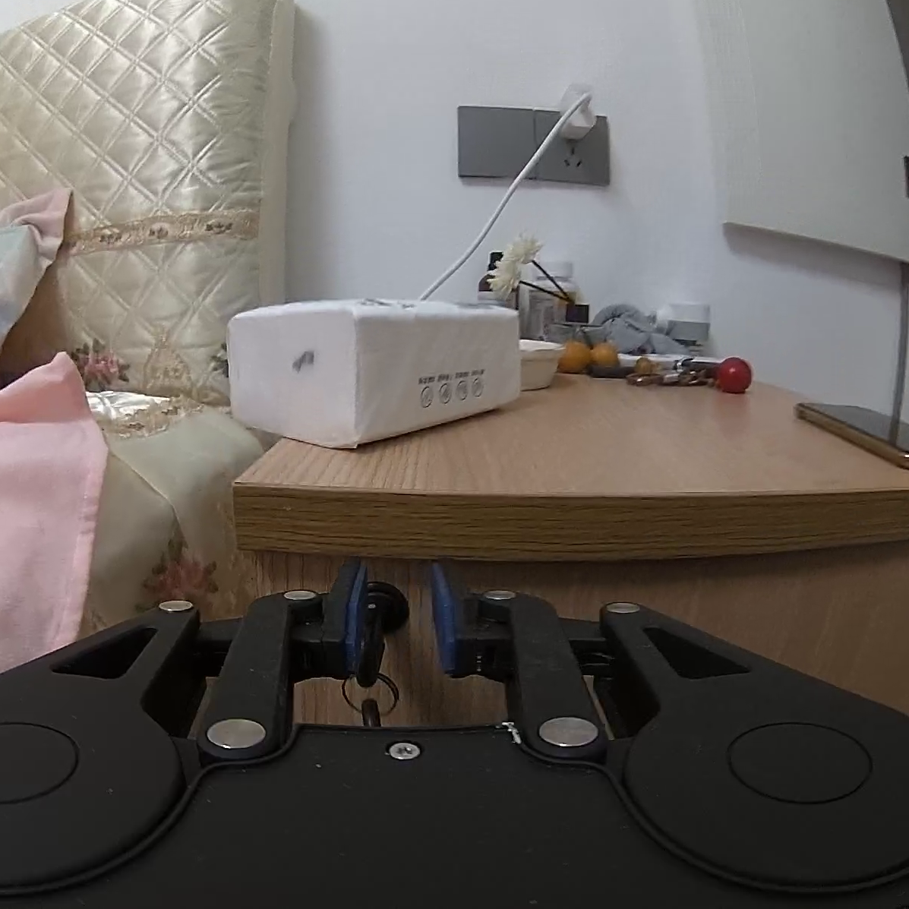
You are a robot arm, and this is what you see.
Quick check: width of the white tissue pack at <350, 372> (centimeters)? Just about 5.6 centimeters.
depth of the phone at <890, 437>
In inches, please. That's 8.7 inches.
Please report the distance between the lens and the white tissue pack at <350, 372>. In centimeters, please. 21.9 centimeters, roughly.
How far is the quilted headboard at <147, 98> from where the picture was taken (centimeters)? Depth: 45.7 centimeters.
